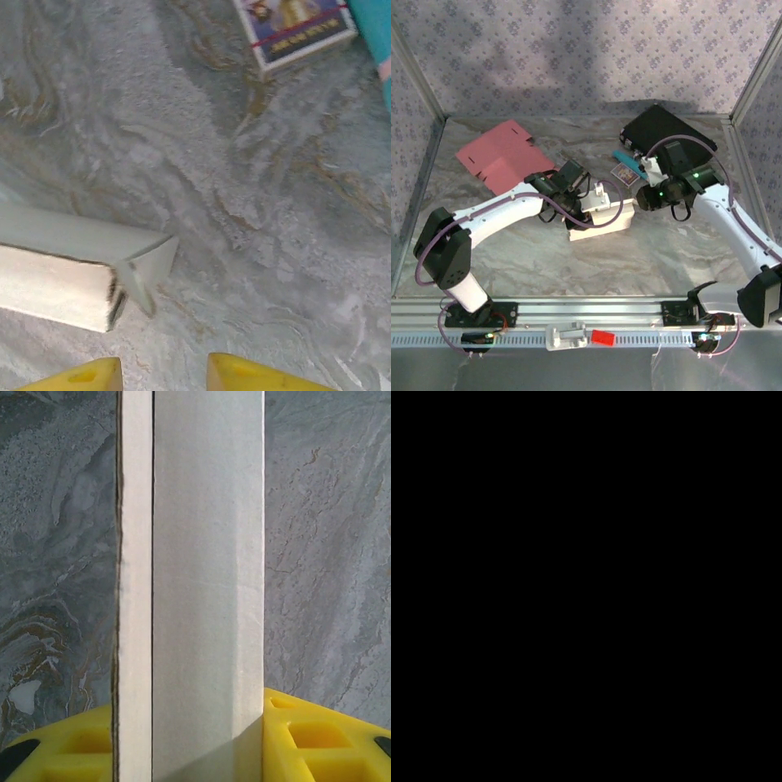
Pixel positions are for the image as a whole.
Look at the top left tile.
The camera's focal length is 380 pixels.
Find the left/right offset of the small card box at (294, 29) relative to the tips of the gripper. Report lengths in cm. right 8.3 centimeters
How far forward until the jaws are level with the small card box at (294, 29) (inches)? 7.7 inches
